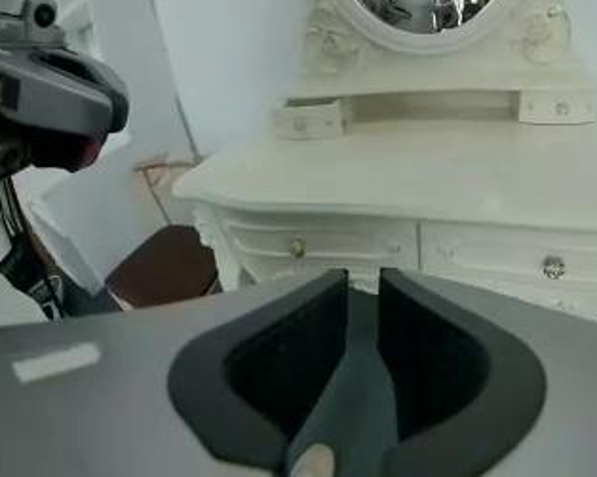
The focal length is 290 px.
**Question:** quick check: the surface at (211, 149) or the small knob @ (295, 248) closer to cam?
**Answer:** the small knob @ (295, 248)

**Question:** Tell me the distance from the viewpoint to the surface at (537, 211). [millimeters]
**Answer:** It's about 292 millimeters away.

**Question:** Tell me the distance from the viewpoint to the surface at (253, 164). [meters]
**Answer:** It's about 0.588 meters away.

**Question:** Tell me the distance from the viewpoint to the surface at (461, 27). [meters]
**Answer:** It's about 0.435 meters away.

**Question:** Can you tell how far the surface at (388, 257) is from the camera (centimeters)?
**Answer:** 46.6 centimeters.

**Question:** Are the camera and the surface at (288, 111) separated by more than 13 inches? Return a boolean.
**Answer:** True

